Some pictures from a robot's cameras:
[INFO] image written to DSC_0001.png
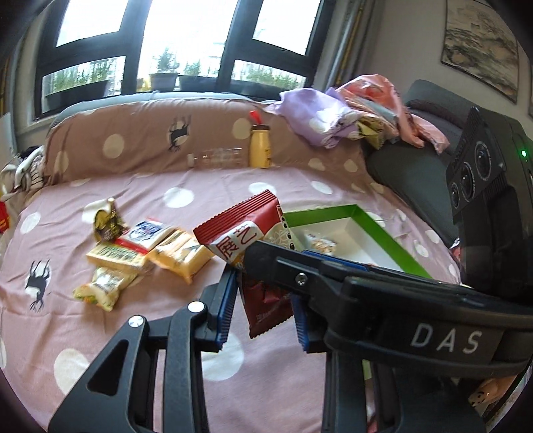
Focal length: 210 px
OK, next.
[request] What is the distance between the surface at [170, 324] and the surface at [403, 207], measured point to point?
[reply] Estimated: 0.875 m.
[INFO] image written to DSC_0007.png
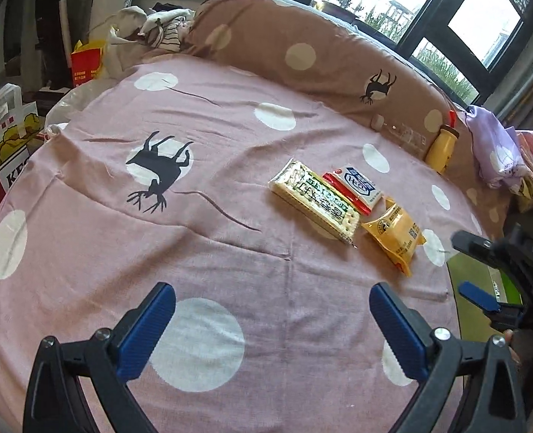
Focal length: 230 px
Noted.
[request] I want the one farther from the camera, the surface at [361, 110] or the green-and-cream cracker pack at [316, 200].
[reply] The surface at [361, 110] is deeper.
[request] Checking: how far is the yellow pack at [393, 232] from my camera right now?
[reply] 0.241 m, roughly.
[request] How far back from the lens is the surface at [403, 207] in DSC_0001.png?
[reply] That's 0.700 m.
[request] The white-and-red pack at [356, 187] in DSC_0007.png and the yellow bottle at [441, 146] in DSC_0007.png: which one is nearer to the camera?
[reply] The white-and-red pack is closer to the camera.
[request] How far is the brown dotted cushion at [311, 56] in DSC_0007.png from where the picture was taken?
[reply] Approximately 0.439 m.
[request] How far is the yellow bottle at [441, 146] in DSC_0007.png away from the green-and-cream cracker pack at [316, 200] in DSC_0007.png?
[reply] Somewhere around 0.528 m.
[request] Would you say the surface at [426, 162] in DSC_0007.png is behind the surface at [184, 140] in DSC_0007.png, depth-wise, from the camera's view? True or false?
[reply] True.
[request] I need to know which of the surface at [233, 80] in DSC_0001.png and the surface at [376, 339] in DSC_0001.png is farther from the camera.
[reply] The surface at [233, 80] in DSC_0001.png.
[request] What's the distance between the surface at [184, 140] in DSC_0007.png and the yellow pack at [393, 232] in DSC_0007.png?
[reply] About 0.264 m, straight-line.
